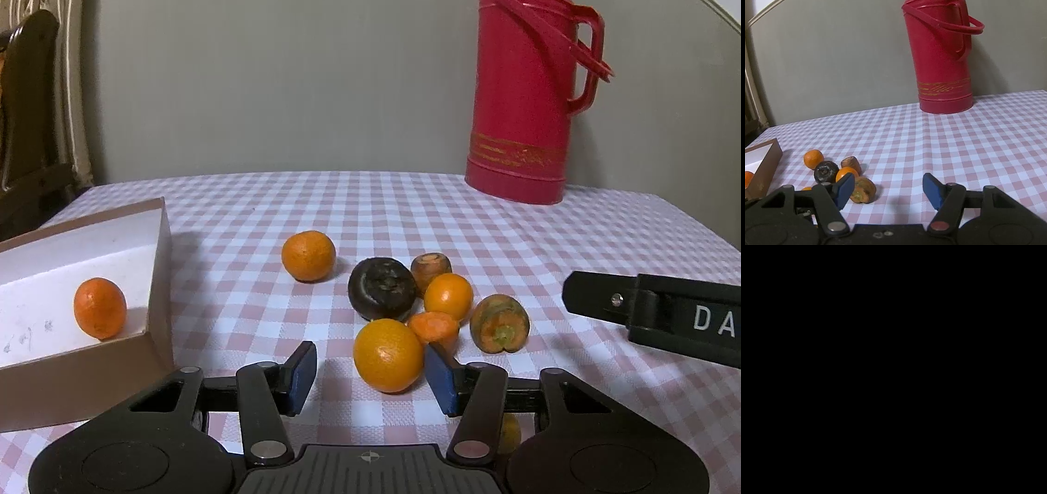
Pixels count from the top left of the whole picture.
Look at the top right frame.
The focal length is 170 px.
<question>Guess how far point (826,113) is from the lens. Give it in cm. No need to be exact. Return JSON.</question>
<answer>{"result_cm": 64}</answer>
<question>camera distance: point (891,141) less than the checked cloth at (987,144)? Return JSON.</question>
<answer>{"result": false}</answer>
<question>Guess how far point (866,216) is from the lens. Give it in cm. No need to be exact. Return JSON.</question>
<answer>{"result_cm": 18}</answer>
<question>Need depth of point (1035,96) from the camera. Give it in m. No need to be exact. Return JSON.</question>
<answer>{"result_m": 0.42}</answer>
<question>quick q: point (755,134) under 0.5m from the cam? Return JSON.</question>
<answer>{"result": false}</answer>
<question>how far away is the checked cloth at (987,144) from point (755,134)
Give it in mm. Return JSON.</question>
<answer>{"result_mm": 874}</answer>
